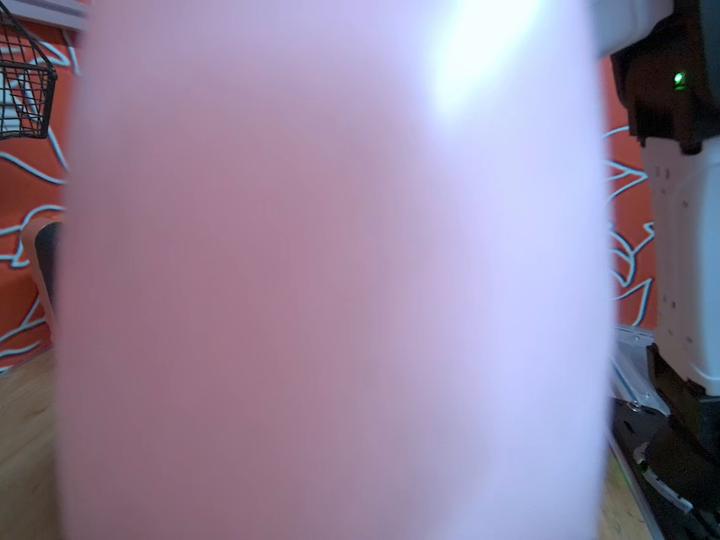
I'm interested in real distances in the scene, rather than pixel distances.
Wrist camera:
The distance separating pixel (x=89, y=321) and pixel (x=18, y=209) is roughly 478 mm.
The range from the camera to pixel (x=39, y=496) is 251 mm.
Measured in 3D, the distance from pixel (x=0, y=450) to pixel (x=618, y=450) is 650 mm.
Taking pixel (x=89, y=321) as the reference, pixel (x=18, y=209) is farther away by 287 mm.
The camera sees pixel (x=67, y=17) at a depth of 345 mm.
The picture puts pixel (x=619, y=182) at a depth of 518 mm.
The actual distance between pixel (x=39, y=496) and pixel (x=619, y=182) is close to 817 mm.
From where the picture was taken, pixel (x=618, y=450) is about 367 mm away.
